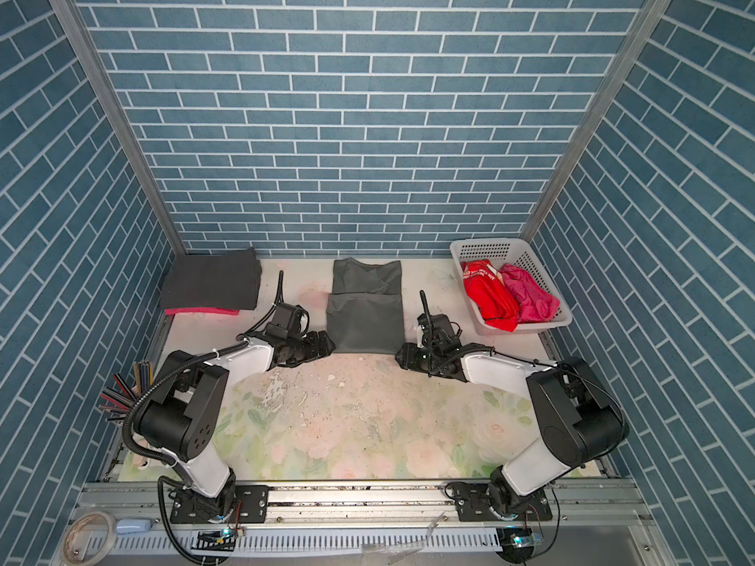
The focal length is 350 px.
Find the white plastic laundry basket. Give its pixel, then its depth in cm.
(462, 251), 116.4 cm
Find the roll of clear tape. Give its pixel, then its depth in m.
(110, 540), 0.698 m
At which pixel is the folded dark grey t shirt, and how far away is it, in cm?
(234, 274), 112.8 cm
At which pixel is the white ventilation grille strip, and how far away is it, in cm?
(93, 542), 71.3 cm
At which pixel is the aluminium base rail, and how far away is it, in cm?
(291, 505), 76.5 cm
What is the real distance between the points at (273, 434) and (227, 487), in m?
0.20
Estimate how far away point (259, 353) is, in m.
0.64
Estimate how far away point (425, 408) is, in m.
0.90
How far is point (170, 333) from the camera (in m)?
1.05
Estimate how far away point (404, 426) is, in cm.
86.4
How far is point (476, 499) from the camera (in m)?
0.76
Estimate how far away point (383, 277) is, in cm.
116.5
